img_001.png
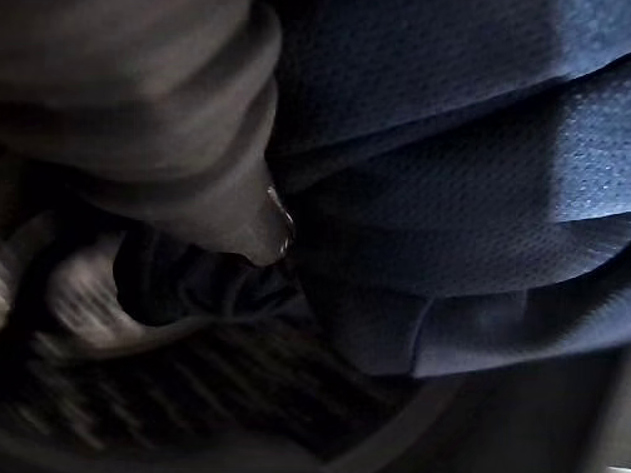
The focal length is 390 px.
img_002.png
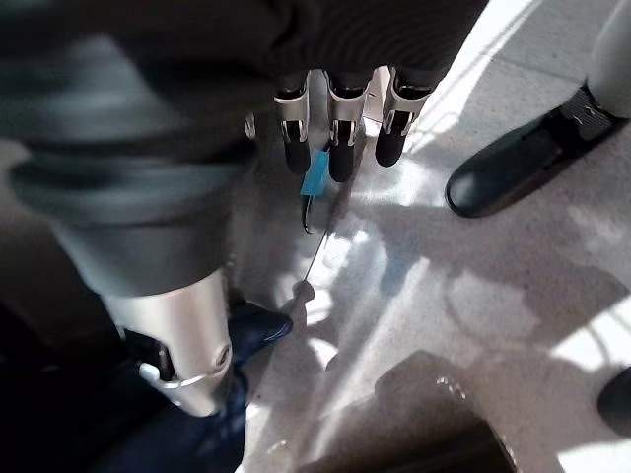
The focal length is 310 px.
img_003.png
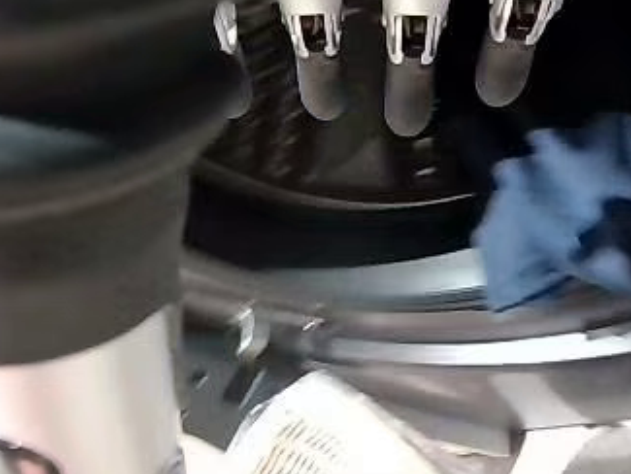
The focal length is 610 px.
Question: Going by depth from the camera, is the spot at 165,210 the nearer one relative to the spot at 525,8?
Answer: yes

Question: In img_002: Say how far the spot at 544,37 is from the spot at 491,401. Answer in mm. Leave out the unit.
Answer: 455

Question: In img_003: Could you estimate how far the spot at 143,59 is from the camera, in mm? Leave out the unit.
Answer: 66

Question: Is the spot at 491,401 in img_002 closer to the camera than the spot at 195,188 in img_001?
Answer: no

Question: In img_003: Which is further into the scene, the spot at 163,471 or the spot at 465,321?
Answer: spot at 465,321

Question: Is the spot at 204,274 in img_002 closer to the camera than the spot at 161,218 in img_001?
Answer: no

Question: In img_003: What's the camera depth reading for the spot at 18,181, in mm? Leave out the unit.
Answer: 63

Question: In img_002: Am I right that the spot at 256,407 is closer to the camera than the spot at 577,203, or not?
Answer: no

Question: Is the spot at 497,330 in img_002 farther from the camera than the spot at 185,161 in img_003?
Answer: yes

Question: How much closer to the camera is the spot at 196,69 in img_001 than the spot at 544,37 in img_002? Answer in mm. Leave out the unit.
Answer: 326

